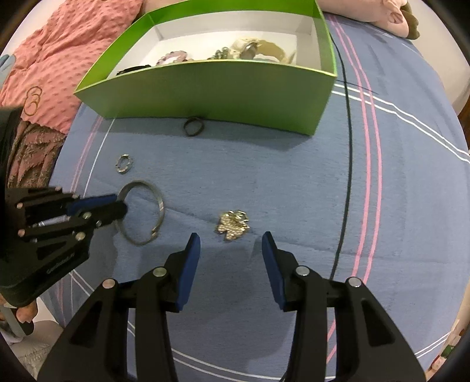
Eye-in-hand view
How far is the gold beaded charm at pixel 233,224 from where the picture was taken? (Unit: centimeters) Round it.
14 cm
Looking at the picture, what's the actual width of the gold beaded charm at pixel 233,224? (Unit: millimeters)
25 mm
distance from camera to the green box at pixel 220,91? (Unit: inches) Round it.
5 in
